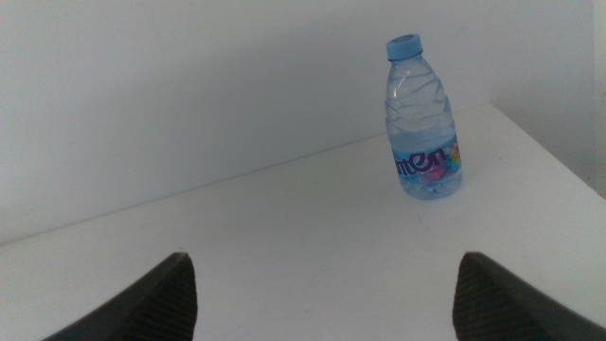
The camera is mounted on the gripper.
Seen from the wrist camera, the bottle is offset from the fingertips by 10 cm to the right.
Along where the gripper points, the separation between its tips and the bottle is 29 cm.
